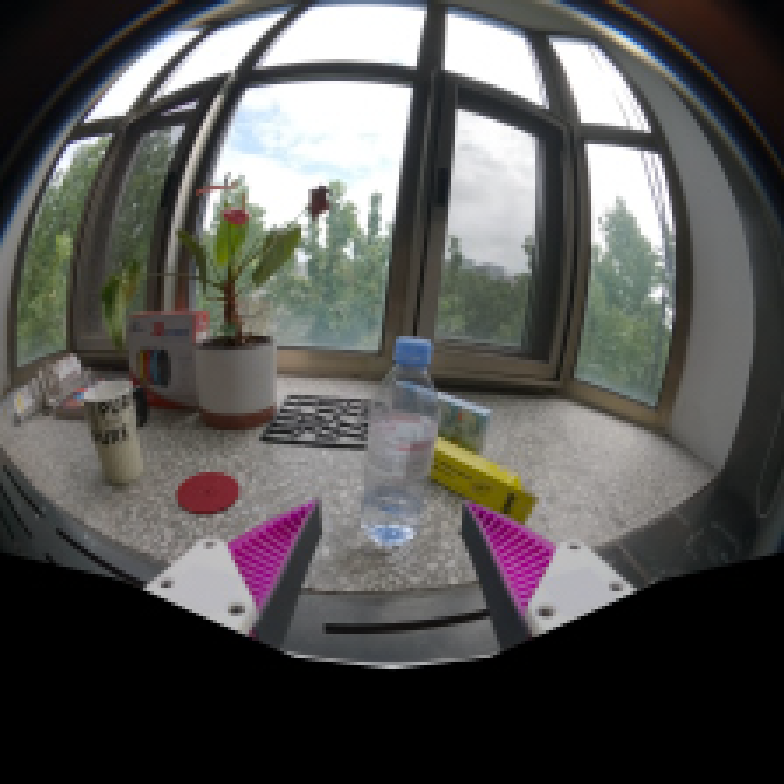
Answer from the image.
Q: Distance, the potted plant at (236, 369) to the small bottle at (404, 411)?
A: about 0.359 meters
Q: From this photo, how wide is the small bottle?
A: about 0.056 meters
Q: depth from camera for the small bottle
A: about 0.253 meters
